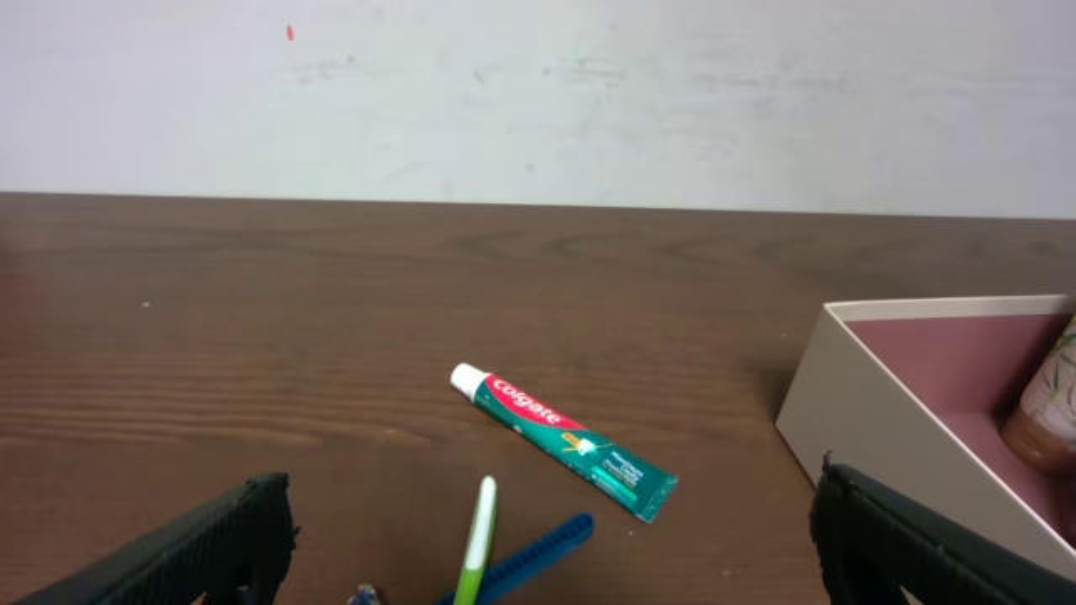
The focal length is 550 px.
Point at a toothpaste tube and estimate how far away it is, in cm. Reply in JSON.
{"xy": [611, 468], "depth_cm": 28.9}
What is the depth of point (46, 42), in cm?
49.6
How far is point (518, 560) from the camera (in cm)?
24.7
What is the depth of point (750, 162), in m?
0.59
